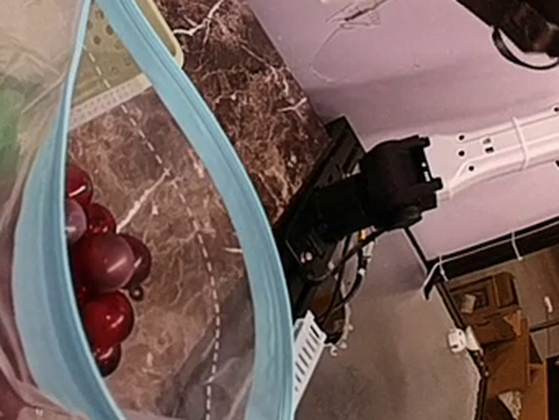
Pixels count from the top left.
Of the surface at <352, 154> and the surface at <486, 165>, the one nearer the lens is the surface at <486, 165>.
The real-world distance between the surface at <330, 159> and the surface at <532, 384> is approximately 320 centimetres.
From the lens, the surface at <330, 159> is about 73 centimetres away.
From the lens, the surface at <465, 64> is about 72 centimetres away.
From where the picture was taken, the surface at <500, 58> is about 69 centimetres away.
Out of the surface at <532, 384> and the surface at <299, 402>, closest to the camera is the surface at <299, 402>.
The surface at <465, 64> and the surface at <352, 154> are 21 centimetres apart.
